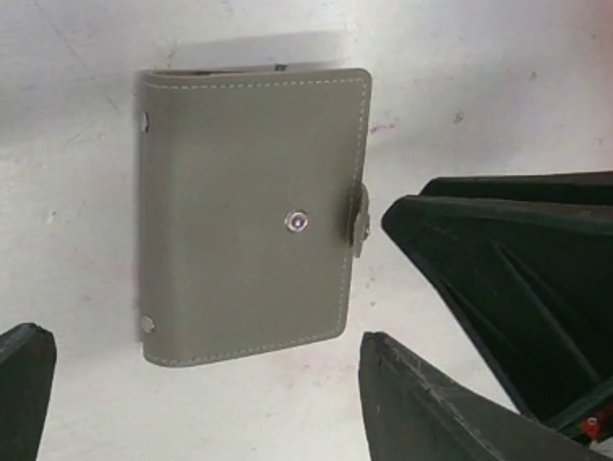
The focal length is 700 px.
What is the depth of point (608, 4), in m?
0.313
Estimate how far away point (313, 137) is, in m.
0.255
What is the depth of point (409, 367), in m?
0.116
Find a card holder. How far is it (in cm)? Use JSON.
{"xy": [252, 140], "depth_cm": 24.6}
